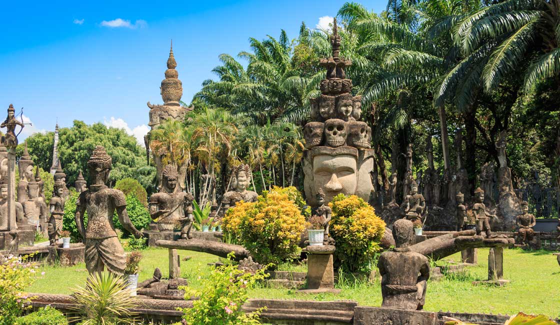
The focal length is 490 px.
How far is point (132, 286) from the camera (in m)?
7.281
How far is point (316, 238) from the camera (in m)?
8.398
